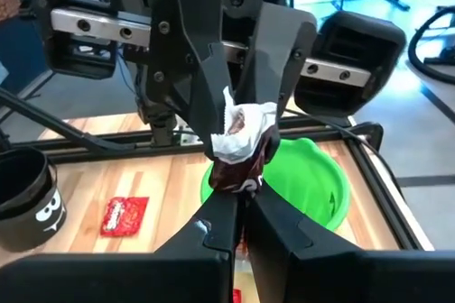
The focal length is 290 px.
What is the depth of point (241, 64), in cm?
15.5
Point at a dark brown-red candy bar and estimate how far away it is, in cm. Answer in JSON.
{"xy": [235, 178], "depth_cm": 9.2}
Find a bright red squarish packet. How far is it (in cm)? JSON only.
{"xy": [125, 208], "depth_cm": 51.4}
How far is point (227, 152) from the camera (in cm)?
9.0
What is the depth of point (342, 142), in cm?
58.2
